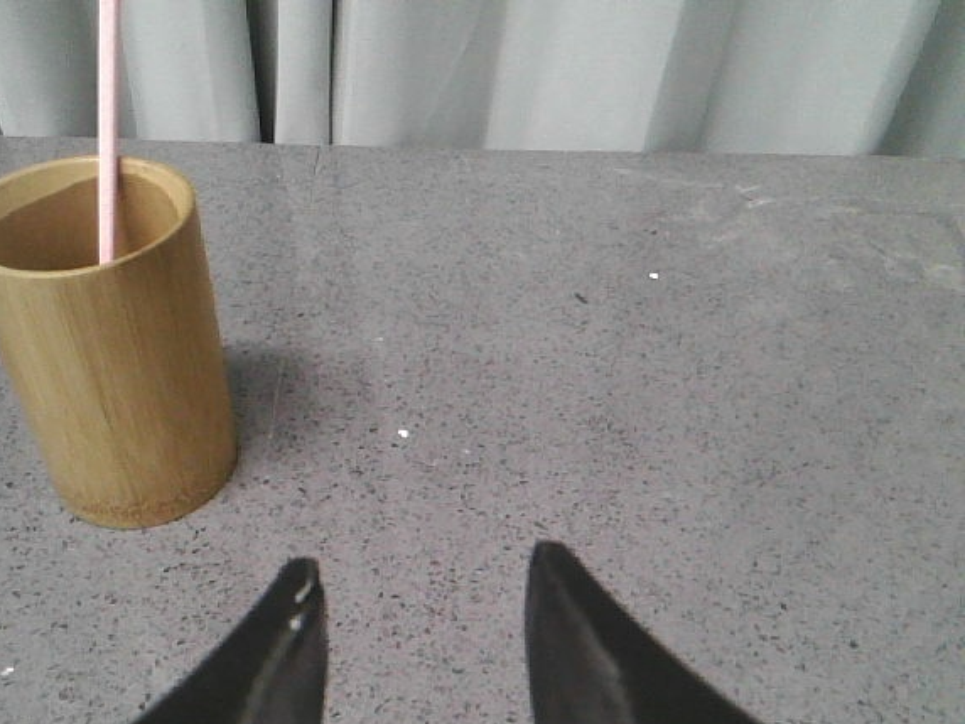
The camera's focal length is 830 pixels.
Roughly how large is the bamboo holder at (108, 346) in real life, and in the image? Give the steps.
Actual size ≈ 14.7 cm
Edges: (52, 162), (190, 511)
Apparent size = sqrt((190 - 52)^2 + (511 - 162)^2) = 375 px
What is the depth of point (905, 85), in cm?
61.4
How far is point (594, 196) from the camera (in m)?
0.57
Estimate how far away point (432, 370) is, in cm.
43.1
